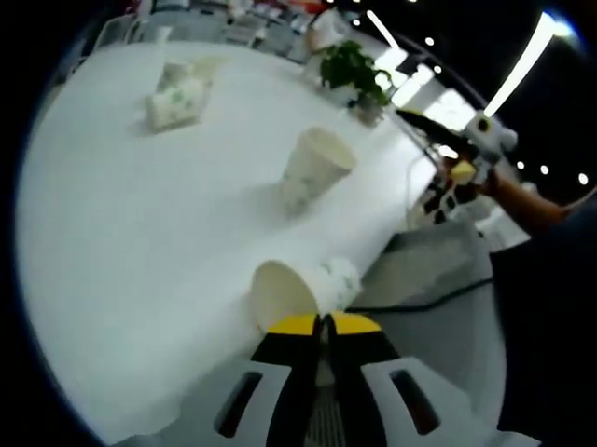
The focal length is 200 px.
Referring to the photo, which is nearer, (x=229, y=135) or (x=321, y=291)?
(x=321, y=291)

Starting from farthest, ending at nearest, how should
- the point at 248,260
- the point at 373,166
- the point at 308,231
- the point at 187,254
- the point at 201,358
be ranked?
1. the point at 373,166
2. the point at 308,231
3. the point at 248,260
4. the point at 187,254
5. the point at 201,358

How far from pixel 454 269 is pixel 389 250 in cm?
16.7

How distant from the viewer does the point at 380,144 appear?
2.465ft

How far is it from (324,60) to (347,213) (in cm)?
77.6

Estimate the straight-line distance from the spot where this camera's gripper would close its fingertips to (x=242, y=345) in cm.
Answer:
8.2

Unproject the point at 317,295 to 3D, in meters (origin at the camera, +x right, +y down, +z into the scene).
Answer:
(-0.001, 0.041, 0.116)

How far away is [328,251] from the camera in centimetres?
25.9

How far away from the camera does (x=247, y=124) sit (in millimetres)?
313

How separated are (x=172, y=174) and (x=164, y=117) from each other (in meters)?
0.096

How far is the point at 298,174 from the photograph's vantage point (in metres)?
0.217

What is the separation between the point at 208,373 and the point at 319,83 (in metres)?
1.165

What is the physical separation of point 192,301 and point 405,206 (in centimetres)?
53.3

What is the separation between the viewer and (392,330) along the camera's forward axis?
0.195 metres

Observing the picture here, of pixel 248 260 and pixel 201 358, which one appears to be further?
pixel 248 260

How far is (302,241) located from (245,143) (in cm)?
18.3

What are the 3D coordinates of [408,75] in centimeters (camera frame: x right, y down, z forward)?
(95.4, -163.8, 149.3)

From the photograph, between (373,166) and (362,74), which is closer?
(373,166)

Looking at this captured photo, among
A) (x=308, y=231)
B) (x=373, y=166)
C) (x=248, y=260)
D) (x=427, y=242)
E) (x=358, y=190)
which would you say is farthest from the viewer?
(x=373, y=166)

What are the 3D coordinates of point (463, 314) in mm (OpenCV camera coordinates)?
(159, 94, 161)

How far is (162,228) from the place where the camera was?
5.86 inches

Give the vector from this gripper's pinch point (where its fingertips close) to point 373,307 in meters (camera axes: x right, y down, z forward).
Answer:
(0.075, 0.054, 0.118)

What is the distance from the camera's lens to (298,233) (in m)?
0.247

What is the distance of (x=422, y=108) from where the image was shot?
398.0 cm

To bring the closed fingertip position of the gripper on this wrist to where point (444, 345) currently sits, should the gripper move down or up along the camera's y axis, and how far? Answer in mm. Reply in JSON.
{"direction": "down", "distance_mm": 60}

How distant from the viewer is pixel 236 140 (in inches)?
10.74

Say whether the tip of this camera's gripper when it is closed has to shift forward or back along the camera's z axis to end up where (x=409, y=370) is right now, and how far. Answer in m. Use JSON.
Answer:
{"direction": "back", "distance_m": 0.073}
